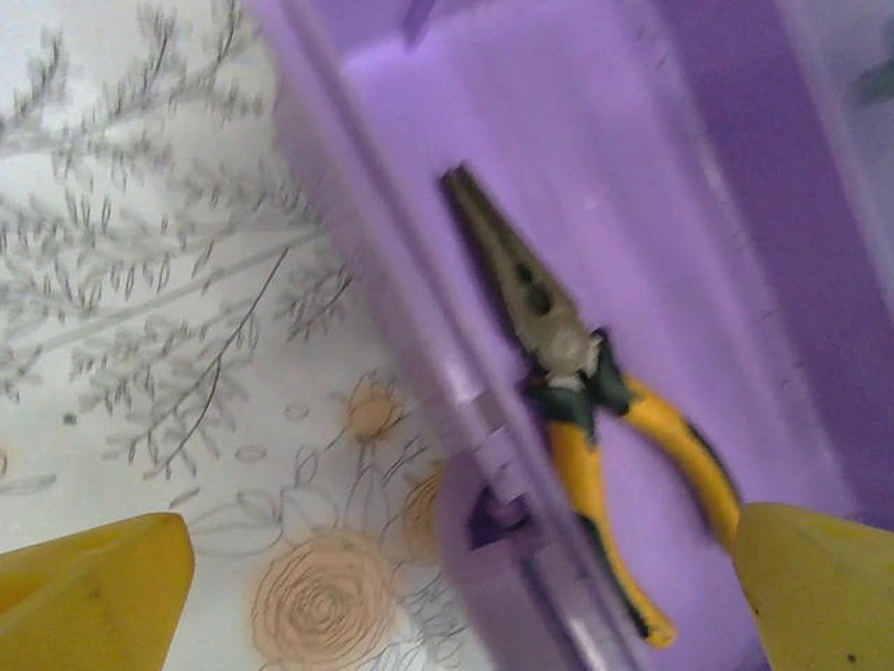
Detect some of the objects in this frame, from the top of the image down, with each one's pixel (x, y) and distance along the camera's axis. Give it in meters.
purple plastic box: [675, 165], 0.192 m
yellow-handled pliers: [576, 372], 0.164 m

